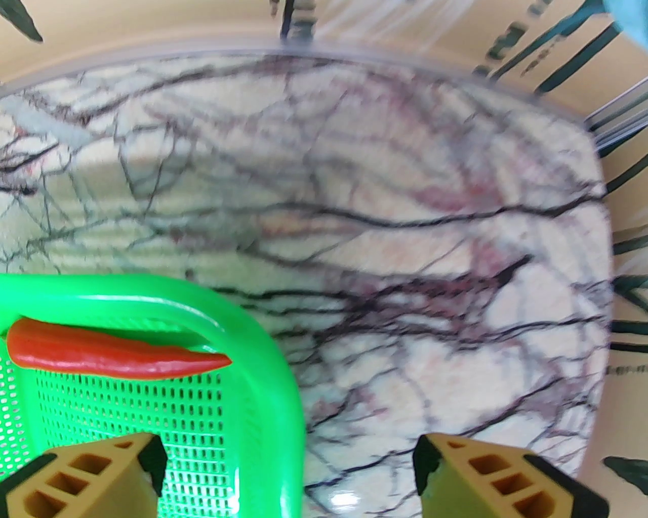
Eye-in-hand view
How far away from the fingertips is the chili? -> 15.1 centimeters.
